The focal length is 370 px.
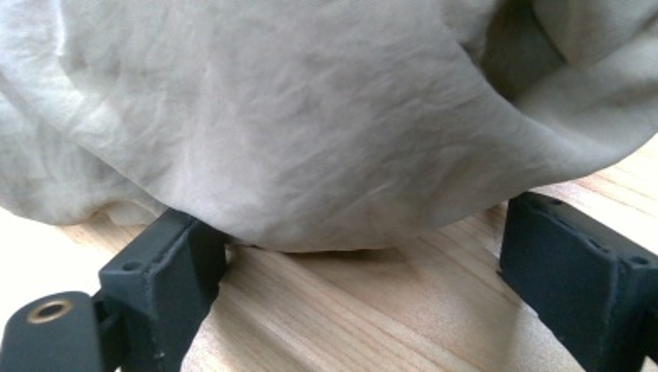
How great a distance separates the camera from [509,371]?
0.10m

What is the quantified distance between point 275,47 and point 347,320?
3.17 inches

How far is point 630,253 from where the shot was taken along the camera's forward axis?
62 mm

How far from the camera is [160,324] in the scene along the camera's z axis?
0.211 ft

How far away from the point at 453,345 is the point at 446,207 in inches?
2.11

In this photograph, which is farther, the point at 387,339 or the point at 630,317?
the point at 387,339

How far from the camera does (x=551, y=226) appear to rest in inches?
2.92

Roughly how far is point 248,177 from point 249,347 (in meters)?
0.06

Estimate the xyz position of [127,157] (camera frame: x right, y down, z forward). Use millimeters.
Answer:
(-38, -5, 69)

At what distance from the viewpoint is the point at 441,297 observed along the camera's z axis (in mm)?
108

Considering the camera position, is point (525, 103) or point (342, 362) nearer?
point (525, 103)

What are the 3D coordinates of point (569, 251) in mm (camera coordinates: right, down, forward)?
(46, 13, 70)

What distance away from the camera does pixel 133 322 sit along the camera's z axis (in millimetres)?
63

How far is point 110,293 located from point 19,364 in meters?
0.01

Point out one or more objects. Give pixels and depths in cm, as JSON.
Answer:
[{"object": "cloth", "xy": [313, 127], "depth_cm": 5.7}]

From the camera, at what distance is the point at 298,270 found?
4.48 inches

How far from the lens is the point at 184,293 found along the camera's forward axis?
0.238ft

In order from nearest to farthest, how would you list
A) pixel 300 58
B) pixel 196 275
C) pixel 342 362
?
pixel 300 58 < pixel 196 275 < pixel 342 362
